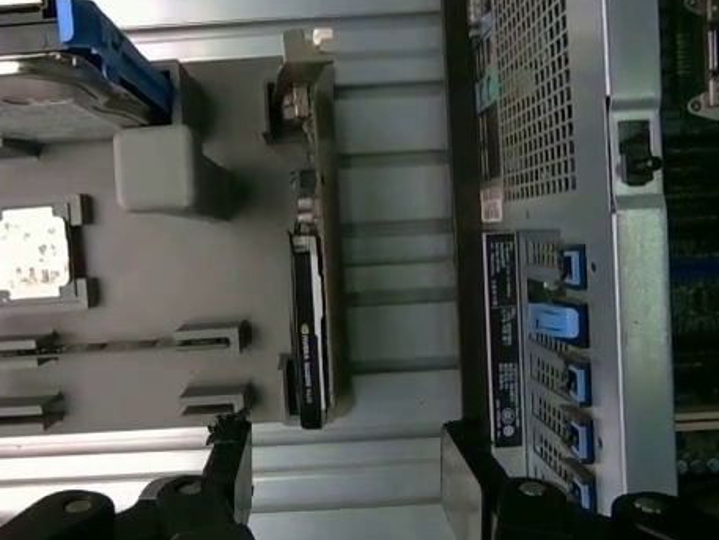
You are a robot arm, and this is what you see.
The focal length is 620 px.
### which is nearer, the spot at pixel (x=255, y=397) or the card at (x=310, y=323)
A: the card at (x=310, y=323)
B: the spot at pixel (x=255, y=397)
A: the card at (x=310, y=323)

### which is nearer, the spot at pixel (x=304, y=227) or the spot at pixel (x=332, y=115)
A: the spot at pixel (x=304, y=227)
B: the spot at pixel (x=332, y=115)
A: the spot at pixel (x=304, y=227)

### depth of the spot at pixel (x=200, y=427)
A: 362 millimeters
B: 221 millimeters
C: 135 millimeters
A: 362 millimeters

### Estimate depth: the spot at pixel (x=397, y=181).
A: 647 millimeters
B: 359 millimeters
B: 359 millimeters

